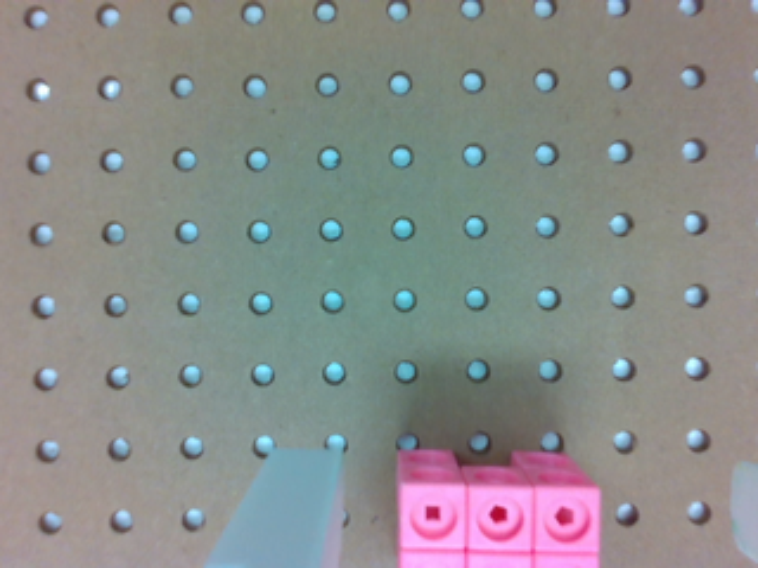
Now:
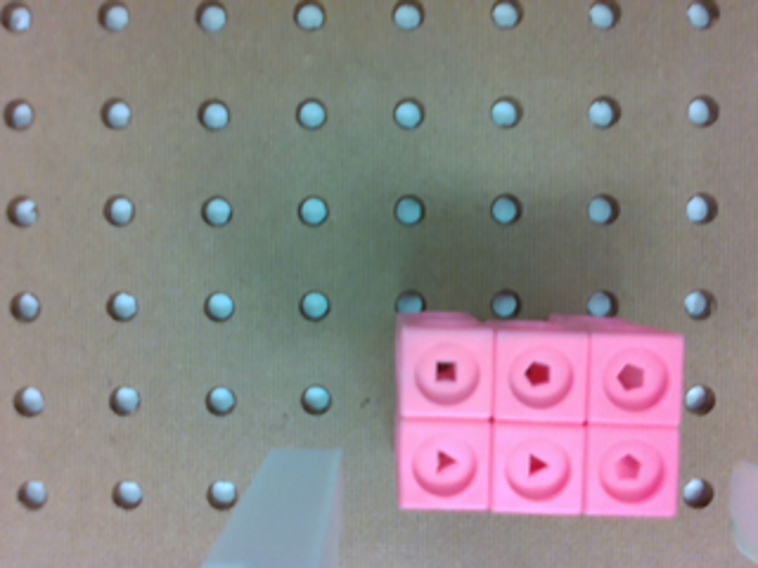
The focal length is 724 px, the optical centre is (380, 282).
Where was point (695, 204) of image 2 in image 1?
[619, 365]
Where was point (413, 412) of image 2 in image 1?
[409, 545]
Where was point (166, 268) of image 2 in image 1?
[223, 418]
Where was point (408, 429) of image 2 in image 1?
[406, 557]
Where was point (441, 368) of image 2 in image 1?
[429, 510]
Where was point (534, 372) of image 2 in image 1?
[496, 513]
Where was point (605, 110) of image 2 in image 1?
[549, 295]
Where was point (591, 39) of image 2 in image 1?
[537, 245]
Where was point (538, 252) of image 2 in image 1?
[503, 402]
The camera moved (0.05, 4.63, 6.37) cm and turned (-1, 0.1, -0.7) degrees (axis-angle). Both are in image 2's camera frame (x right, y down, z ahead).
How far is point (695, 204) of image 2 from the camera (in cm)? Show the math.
Match in image 1: (619, 365)
Lens distortion: small
Without the rotation = (619, 365) rotated by (1, -0.1, 0.7) degrees = (616, 355)
Parallax in y = 355 − 204 = 151 px
Pixels from centre = 355 − 282 = 73 px
Depth = (focal length × move down − pixels from centre × move ahead) / parallax = (724 × 4.63 − 73 × 6.37) / 151 = (3352.12 − 465.01) / 151 = 2887.11 / 151 = 19.1 cm
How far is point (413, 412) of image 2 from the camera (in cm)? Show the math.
Match in image 1: (409, 545)
Lens distortion: small
Without the rotation = (409, 545) rotated by (1, -0.1, 0.7) degrees = (404, 531)
Parallax in y = 531 − 412 = 119 px
Pixels from centre = 531 − 282 = 249 px
Depth = (focal length × move down − pixels from centre × move ahead) / parallax = (724 × 4.63 − 249 × 6.37) / 119 = (3352.12 − 1586.13) / 119 = 1765.99 / 119 = 14.8 cm
